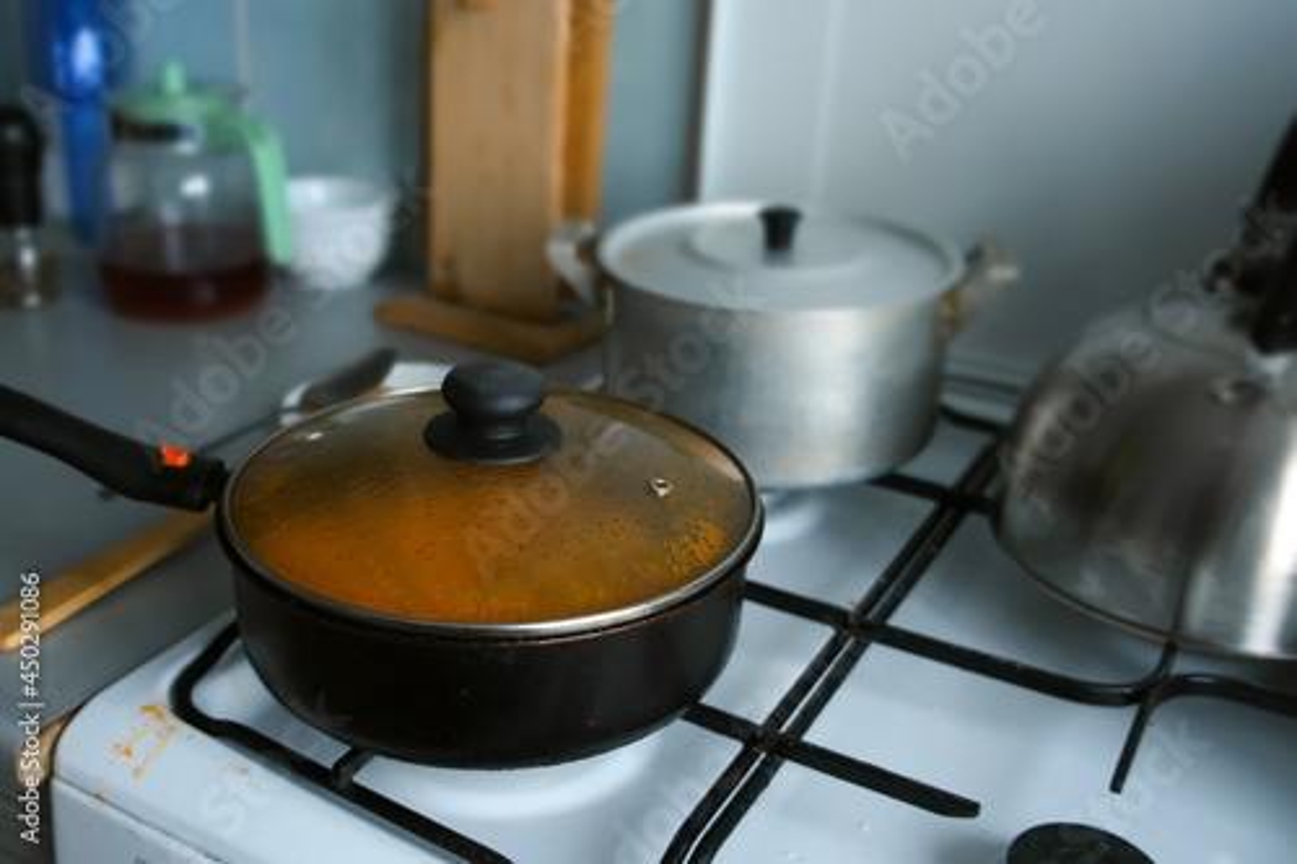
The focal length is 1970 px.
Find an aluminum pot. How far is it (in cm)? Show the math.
Position in the image: (784, 328)
Endpoints: (551, 260), (940, 359)
Size in the image = sqrt((940 - 551)^2 + (359 - 260)^2) = 401 px
Actual size ≈ 23.0 cm
Distance = focal length * actual size / size in the image = 1970 * 23.0 / 401 = 113.0 cm
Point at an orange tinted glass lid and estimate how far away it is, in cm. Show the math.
Position in the image: (494, 507)
Endpoints: (229, 502), (758, 507)
Size in the image = sqrt((758 - 229)^2 + (507 - 502)^2) = 529 px
Actual size ≈ 25.6 cm
Distance = focal length * actual size / size in the image = 1970 * 25.6 / 529 = 95.3 cm
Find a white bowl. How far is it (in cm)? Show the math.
Position in the image: (338, 229)
Endpoints: (333, 289), (343, 177)
Size in the image = sqrt((343 - 333)^2 + (289 - 177)^2) = 112 px
Actual size ≈ 8.3 cm
Distance = focal length * actual size / size in the image = 1970 * 8.3 / 112 = 146.0 cm
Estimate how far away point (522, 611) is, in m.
0.902
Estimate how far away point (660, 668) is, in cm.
93.0
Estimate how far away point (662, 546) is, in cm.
94.3
